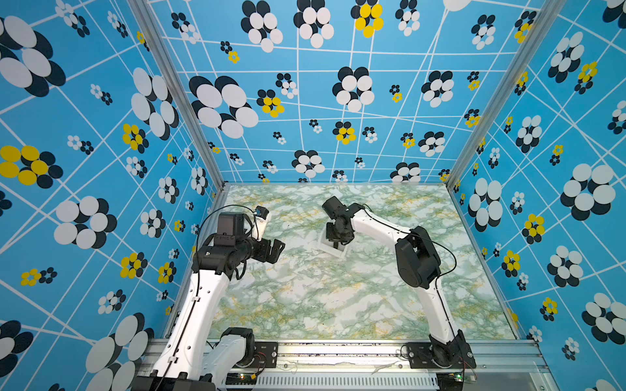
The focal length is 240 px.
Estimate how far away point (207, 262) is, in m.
0.49
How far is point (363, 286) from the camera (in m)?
0.89
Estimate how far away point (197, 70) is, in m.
0.85
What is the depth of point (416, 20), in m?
0.75
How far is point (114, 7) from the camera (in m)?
0.64
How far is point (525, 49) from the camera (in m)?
0.77
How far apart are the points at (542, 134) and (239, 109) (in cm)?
105.2
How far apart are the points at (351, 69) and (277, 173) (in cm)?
58.0
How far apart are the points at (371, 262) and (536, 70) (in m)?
0.84
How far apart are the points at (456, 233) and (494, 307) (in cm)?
30.5
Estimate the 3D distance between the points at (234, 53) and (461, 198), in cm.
114.6
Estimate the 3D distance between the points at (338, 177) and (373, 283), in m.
0.57
